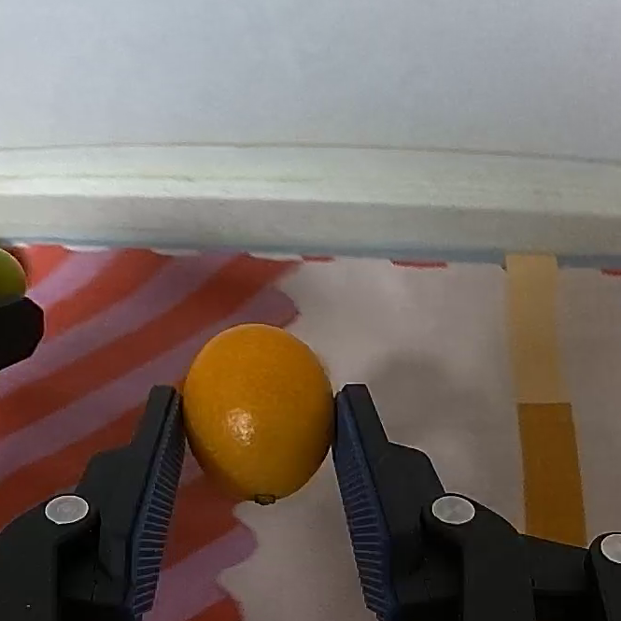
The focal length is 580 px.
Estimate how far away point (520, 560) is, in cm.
6.4
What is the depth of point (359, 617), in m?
0.158
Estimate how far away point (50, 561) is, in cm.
6.6
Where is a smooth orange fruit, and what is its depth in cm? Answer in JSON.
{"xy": [259, 424], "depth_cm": 10.7}
